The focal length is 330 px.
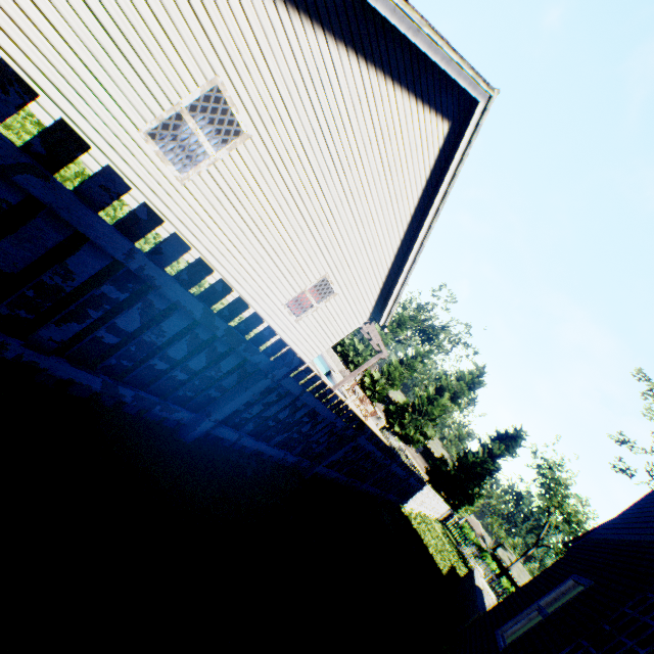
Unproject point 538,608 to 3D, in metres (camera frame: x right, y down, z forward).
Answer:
(3.32, 4.44, 5.15)

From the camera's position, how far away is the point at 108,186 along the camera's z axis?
148 centimetres

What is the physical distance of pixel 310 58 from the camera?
5656 mm

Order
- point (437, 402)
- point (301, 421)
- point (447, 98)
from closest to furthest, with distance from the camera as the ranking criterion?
point (301, 421) → point (447, 98) → point (437, 402)

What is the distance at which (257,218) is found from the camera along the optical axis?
712cm

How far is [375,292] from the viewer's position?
10852 millimetres

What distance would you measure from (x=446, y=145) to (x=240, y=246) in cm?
574

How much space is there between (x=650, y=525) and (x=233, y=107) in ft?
31.2

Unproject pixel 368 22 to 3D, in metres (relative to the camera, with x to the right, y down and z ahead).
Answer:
(0.72, -5.32, 5.72)

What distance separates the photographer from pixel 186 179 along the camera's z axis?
235 inches

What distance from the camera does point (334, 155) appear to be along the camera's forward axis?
277 inches

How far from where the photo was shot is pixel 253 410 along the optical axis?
3268 mm

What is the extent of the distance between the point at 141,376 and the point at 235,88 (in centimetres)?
534

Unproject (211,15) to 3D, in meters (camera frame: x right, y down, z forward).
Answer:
(-1.68, -4.51, 4.73)

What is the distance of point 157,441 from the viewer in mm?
2527

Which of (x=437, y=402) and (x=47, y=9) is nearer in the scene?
(x=47, y=9)

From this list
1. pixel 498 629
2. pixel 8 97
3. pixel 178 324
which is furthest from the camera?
pixel 498 629

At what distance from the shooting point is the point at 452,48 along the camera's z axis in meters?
6.21

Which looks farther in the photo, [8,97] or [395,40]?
[395,40]

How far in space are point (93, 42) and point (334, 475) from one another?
7375mm

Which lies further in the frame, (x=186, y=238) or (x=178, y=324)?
(x=186, y=238)

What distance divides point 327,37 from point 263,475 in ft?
22.8

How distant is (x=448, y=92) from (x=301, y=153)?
146 inches
